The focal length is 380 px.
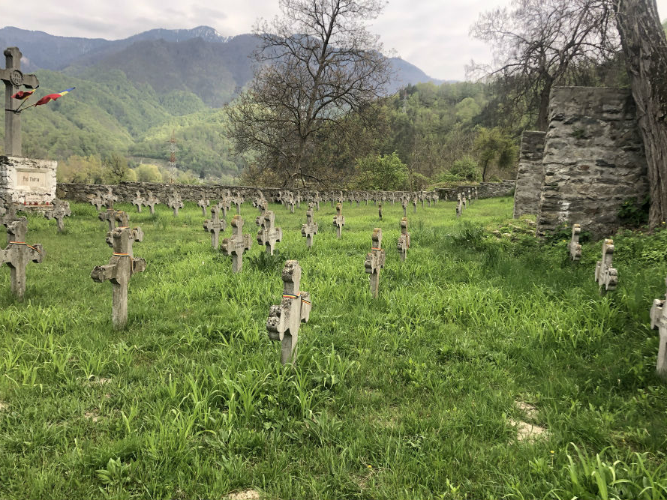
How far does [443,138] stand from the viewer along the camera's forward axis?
5626 cm

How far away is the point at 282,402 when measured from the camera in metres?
2.69

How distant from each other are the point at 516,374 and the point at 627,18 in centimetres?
746

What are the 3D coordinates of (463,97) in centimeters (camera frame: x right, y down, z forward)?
(2663, -3139, 7836)

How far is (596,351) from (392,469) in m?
2.40

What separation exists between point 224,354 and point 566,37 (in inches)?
587

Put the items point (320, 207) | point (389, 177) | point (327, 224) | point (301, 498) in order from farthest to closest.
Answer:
point (389, 177), point (320, 207), point (327, 224), point (301, 498)

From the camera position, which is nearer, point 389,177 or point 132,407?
point 132,407

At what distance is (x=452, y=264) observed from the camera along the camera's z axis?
20.5 ft

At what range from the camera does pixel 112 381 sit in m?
2.90

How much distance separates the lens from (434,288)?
16.5ft

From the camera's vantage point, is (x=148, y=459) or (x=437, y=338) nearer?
(x=148, y=459)

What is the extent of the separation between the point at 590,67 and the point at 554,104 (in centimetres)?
775

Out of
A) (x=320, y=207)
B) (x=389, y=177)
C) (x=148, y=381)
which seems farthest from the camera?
(x=389, y=177)

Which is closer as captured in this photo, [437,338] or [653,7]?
[437,338]

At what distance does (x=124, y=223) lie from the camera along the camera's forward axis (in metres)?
4.88

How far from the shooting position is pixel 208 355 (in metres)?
3.36

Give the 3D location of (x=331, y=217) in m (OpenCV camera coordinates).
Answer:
(-0.08, -1.24, 14.71)

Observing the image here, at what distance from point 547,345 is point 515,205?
9936mm

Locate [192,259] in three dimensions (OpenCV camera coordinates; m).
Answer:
(-2.49, 0.17, 6.84)

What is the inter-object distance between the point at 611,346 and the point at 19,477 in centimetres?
427

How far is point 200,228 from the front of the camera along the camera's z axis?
1179 cm

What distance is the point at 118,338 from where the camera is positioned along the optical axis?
12.1ft
